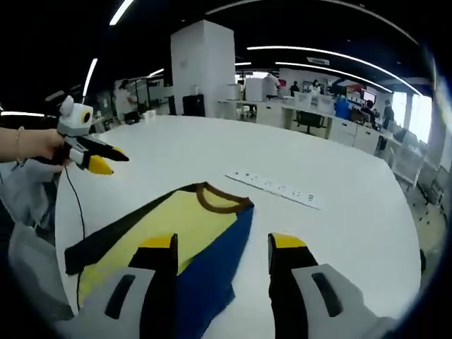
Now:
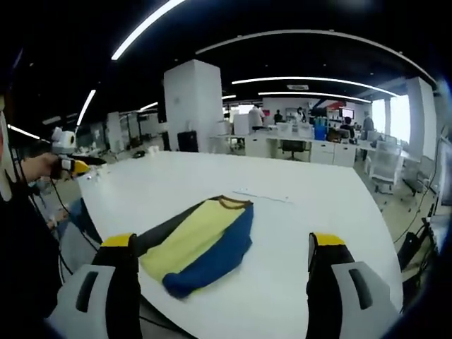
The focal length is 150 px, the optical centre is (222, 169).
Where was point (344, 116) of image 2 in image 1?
[365, 99]
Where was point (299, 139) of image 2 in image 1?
[317, 113]
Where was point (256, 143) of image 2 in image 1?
[269, 111]
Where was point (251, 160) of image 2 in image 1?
[259, 128]
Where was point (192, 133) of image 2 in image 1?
[199, 97]
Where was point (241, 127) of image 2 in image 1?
[253, 93]
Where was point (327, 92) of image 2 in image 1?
[348, 72]
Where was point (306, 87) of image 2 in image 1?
[327, 63]
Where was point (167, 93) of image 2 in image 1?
[173, 56]
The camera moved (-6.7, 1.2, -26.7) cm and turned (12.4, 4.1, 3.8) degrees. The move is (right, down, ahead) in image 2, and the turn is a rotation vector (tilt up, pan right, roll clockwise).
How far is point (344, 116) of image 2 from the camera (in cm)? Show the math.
Match in image 1: (365, 99)
Lens distortion: too large to triangulate
Depth by eye: about 350.4 cm
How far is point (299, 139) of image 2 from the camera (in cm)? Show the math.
Match in image 1: (317, 113)
Lens distortion: too large to triangulate
Depth by eye: about 215.6 cm
